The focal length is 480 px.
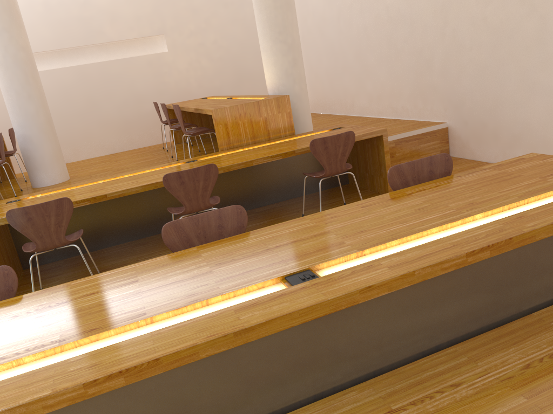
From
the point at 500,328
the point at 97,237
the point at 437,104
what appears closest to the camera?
the point at 500,328

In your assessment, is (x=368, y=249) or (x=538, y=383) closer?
(x=538, y=383)

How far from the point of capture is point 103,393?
1.20 m

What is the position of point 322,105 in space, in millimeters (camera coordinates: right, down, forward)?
(770, -1688, 7982)

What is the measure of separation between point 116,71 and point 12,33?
2207mm

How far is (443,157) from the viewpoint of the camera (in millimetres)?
2462

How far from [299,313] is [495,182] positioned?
1.28 metres

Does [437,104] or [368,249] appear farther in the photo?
[437,104]

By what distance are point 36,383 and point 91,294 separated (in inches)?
19.9

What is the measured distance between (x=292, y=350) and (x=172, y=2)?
283 inches

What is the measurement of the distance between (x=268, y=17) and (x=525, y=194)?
11.7 ft

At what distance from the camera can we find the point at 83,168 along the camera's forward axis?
254 inches

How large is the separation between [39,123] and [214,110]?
2395 millimetres

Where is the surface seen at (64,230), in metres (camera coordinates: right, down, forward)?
(-1.37, 0.15, 3.10)

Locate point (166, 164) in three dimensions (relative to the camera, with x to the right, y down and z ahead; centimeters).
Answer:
(-96, -37, 418)

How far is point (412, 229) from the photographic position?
5.83ft

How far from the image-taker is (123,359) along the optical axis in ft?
4.08

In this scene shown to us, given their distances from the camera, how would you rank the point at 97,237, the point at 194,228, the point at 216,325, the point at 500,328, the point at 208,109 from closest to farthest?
the point at 216,325 < the point at 500,328 < the point at 194,228 < the point at 97,237 < the point at 208,109

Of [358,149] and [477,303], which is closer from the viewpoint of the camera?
[477,303]

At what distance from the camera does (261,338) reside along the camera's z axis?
4.39 ft

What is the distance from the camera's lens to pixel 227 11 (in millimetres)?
7694

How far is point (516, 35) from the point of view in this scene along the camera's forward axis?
4.12 metres

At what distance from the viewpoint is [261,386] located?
4.50ft
